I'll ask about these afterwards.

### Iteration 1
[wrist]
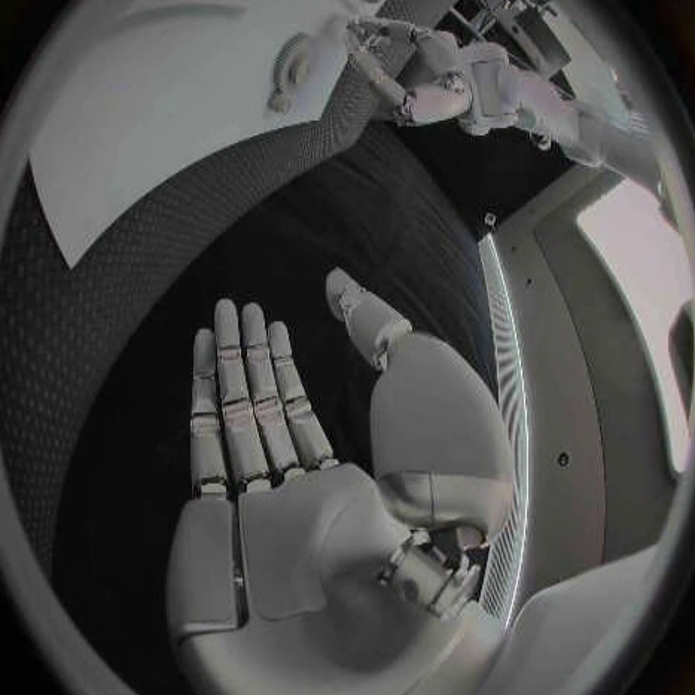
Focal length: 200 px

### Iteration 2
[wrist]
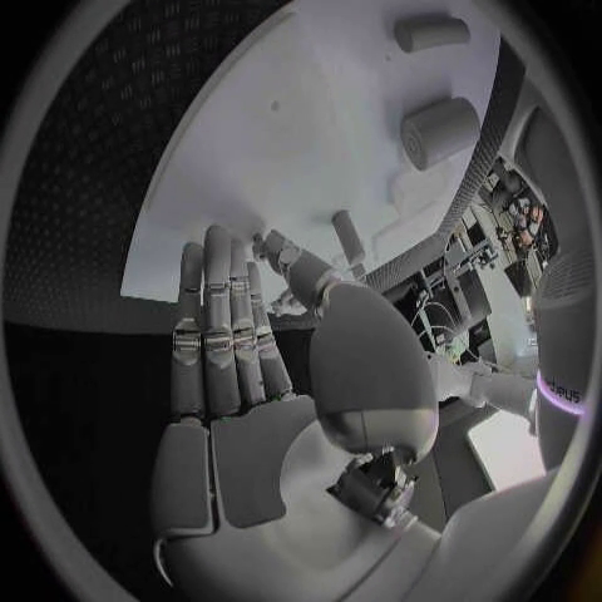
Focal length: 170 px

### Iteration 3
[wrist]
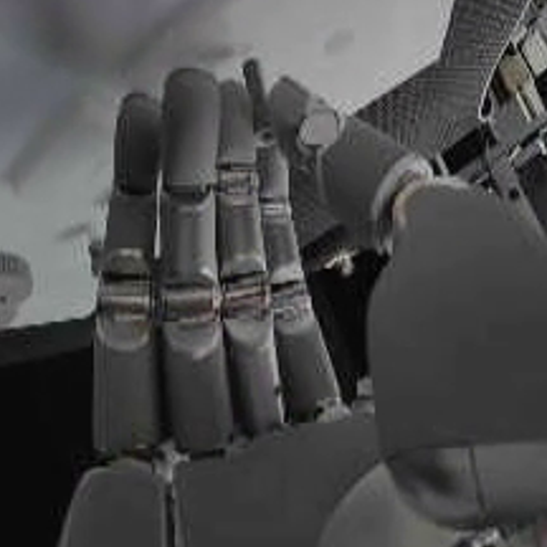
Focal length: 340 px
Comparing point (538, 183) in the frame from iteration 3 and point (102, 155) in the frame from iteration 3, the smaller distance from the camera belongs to point (102, 155) in the frame from iteration 3.
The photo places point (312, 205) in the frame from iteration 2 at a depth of 128 mm.

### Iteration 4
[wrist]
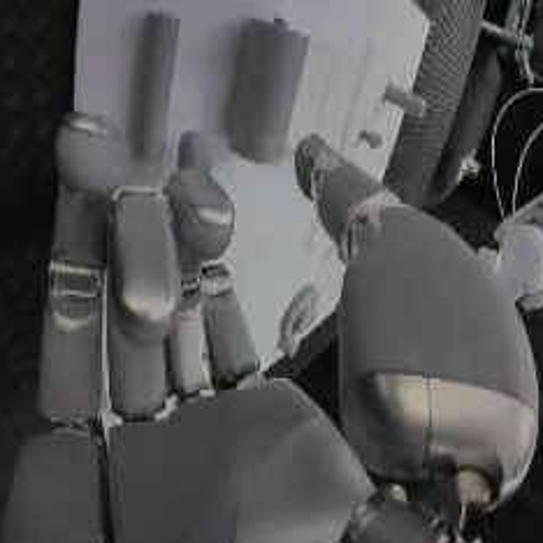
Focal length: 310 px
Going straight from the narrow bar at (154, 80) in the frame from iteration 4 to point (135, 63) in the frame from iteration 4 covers 11 mm.
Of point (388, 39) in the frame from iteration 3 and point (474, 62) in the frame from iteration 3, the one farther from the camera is point (474, 62) in the frame from iteration 3.

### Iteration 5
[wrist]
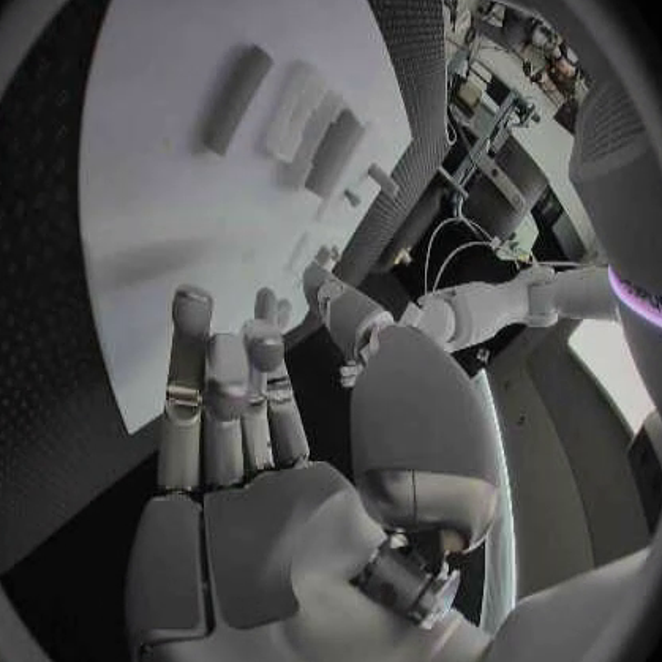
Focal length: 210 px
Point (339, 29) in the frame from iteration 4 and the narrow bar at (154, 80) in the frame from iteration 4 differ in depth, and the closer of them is the narrow bar at (154, 80) in the frame from iteration 4.
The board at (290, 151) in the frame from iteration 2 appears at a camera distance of 82 mm.
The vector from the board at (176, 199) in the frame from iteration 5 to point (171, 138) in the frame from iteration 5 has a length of 31 mm.
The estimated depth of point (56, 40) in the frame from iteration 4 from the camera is 89 mm.
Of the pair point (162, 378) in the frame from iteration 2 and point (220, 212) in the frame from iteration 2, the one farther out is point (162, 378) in the frame from iteration 2.
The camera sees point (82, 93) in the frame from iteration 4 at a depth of 105 mm.
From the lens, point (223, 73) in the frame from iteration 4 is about 148 mm away.
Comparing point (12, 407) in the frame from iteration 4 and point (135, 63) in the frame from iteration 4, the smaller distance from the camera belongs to point (135, 63) in the frame from iteration 4.
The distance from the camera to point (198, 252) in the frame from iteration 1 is 205 mm.
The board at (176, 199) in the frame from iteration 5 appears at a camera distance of 94 mm.
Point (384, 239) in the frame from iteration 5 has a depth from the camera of 652 mm.
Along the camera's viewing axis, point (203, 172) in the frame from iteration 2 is 72 mm out.
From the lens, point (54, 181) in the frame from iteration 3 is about 145 mm away.
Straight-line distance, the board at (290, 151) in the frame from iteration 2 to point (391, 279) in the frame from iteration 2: 593 mm.
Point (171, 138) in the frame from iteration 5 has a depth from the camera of 71 mm.
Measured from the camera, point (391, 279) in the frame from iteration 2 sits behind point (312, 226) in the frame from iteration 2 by 406 mm.
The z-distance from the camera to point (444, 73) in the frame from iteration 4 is 435 mm.
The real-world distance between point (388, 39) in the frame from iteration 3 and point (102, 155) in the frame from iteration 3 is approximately 168 mm.
